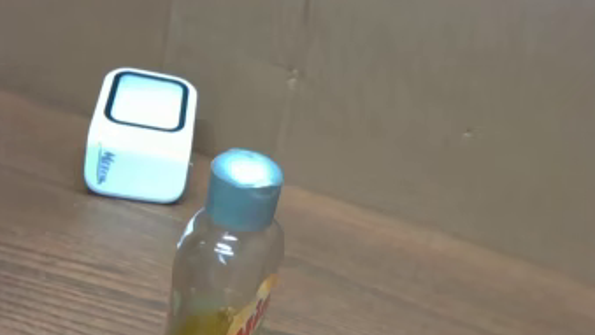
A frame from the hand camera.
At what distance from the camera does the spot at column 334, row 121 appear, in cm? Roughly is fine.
~62 cm

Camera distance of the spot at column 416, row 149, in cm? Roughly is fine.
~61 cm

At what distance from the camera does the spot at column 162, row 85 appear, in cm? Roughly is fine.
~58 cm

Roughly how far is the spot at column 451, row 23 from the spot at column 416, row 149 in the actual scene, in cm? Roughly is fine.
~13 cm

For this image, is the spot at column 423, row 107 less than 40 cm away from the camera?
no

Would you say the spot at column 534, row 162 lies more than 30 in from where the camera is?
no

